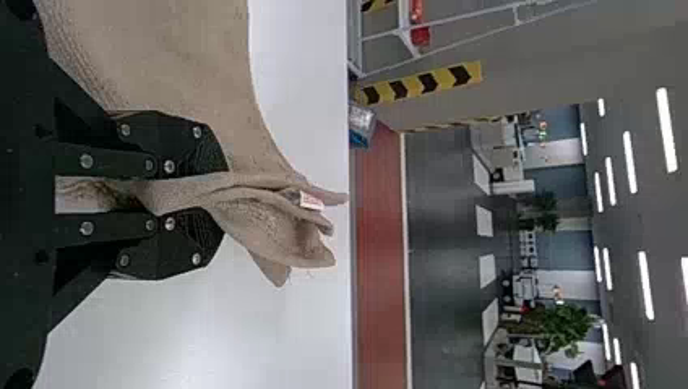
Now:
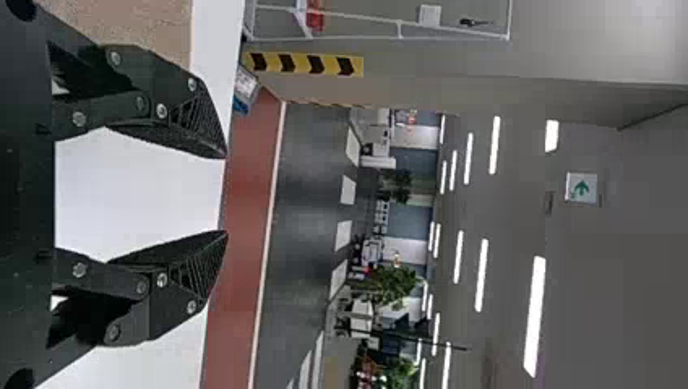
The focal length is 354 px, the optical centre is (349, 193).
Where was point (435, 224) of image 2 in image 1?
[600, 249]
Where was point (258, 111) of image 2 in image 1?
[378, 145]
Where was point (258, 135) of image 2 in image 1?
[382, 170]
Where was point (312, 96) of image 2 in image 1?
[429, 121]
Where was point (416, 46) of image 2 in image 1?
[539, 29]
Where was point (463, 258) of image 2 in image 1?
[653, 286]
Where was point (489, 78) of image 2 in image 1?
[651, 35]
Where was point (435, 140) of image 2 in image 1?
[578, 152]
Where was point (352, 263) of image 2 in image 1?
[504, 302]
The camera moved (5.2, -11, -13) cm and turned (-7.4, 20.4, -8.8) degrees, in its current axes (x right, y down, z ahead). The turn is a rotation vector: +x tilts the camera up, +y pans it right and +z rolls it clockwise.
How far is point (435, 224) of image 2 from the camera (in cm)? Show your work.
In image 1: (600, 249)
Lens distortion: small
Without the rotation = (600, 249) rotated by (7.4, -20.4, 8.8) degrees = (436, 220)
Shift in y = 220 - 224 = -4 px, too small to triangulate
Depth by eye ~ 1265.8 cm
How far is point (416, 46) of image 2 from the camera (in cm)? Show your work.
In image 1: (539, 29)
Lens distortion: small
Without the rotation = (539, 29) rotated by (7.4, -20.4, 8.8) degrees = (428, 16)
Shift in y = 16 - 46 = -30 px
Pixels from centre = 16 - 193 = -177 px
Depth = (focal length * move down - pixels from centre * move ahead) / shift = (354 * (-11) - (-177) * (-13)) / (-30) = (-3894 - 2301) / (-30) = -6195 / (-30) = 206.5 cm
